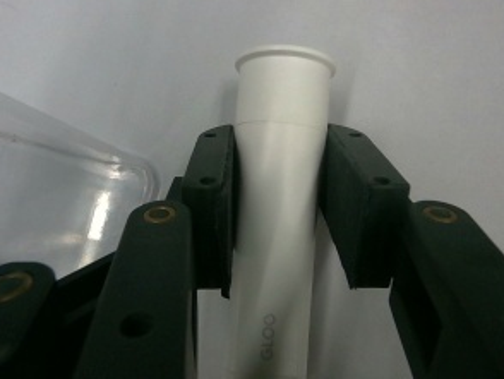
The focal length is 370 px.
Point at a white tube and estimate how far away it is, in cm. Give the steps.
Pixel: (285, 72)
Endpoints: (239, 211), (315, 214)
Apparent span = √((315 − 239)² + (214 − 211)²) = 76 px
Real span ≈ 1.7 cm
Depth = focal length × real span ÷ apparent span = 370 × 1.7 ÷ 76 = 8.3 cm
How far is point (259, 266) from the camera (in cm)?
8.0
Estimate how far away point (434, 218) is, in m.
0.070
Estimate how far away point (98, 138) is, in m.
0.115
